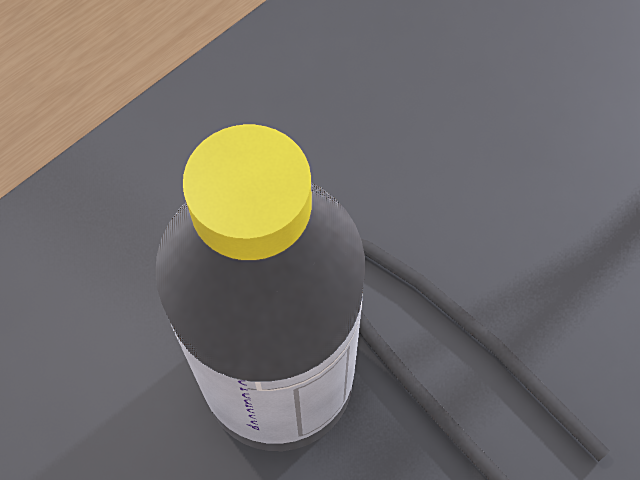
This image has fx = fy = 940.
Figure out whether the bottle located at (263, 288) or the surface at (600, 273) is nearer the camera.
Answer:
The bottle located at (263, 288).
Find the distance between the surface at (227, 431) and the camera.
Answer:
~36.5 centimetres.
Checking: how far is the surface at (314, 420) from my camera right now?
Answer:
~33.4 centimetres.
